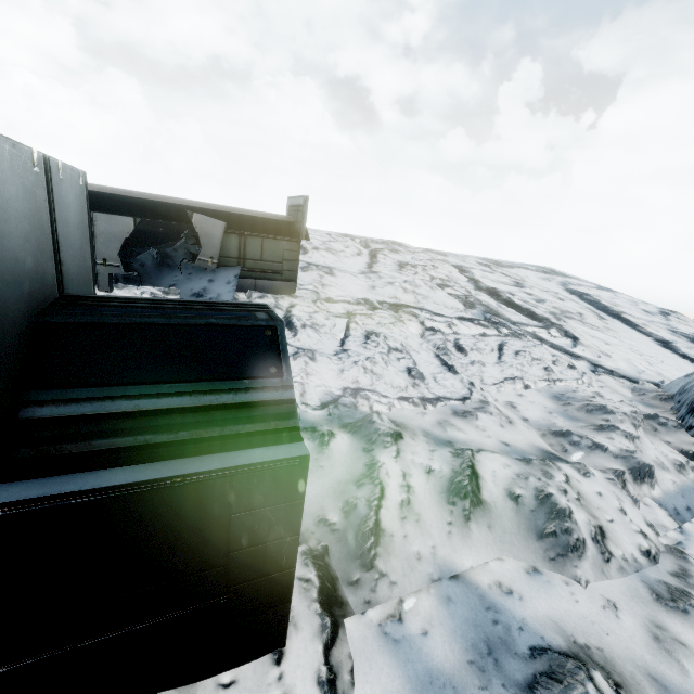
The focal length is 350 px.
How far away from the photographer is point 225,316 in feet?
12.3

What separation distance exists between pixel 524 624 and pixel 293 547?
390 centimetres

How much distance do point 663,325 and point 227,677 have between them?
35280 mm

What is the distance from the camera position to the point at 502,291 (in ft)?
83.3

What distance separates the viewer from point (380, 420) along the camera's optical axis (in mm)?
7773

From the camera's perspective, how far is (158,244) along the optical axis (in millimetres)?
16281

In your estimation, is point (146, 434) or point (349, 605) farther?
point (349, 605)

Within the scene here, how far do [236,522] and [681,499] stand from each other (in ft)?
36.8

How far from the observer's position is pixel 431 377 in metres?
11.7

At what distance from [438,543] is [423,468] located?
55.8 inches

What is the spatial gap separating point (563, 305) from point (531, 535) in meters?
24.2

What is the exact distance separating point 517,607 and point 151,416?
577 cm

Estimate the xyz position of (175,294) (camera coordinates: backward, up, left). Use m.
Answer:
(-13.00, 1.97, 6.44)

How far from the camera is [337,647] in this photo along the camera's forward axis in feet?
13.9

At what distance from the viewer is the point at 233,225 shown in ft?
46.5

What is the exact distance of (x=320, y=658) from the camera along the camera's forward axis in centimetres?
397

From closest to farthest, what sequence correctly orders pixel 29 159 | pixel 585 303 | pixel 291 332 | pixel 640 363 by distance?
pixel 29 159
pixel 291 332
pixel 640 363
pixel 585 303

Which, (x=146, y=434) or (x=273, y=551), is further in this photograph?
(x=273, y=551)

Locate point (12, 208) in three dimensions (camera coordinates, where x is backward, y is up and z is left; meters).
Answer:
(-2.53, 1.01, 2.44)

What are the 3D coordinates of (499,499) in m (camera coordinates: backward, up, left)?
(-6.83, -3.00, -3.00)

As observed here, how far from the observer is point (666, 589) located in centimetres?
582

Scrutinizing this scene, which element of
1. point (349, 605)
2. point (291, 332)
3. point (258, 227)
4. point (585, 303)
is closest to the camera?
point (349, 605)
